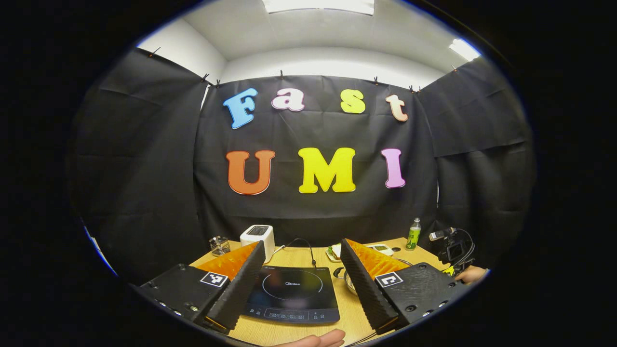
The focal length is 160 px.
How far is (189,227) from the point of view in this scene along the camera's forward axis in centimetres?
73.1

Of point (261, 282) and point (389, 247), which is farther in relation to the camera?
point (389, 247)

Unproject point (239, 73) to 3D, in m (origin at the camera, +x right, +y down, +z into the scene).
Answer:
(-0.744, -1.290, 1.206)

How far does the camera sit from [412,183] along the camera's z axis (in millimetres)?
968

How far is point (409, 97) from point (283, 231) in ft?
5.47

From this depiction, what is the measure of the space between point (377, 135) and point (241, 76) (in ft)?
4.82

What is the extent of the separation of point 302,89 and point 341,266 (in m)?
1.30

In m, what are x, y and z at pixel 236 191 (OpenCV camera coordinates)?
(-0.451, 0.107, 0.903)

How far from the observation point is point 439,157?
91.2 cm

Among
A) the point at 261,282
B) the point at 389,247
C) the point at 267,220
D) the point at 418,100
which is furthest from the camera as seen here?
the point at 418,100

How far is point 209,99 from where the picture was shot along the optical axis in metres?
0.93

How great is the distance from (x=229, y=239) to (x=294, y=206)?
1.767 feet

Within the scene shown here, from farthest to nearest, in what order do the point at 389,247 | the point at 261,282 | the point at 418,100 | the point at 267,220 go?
the point at 418,100 > the point at 267,220 > the point at 389,247 > the point at 261,282

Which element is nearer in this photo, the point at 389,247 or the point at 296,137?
the point at 389,247

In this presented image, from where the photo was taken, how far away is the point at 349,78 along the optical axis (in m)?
1.04

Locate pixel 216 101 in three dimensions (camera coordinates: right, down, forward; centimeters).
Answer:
(-72.0, -67.1, 93.3)

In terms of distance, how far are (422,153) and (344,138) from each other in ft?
2.19

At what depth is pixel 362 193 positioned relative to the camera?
3.104 feet

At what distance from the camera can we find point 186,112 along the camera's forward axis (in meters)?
0.74

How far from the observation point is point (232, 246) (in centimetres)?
73.5

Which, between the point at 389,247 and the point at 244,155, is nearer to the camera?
the point at 389,247

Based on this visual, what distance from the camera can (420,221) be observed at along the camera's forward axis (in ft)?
3.03

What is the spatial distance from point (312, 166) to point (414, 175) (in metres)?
0.78
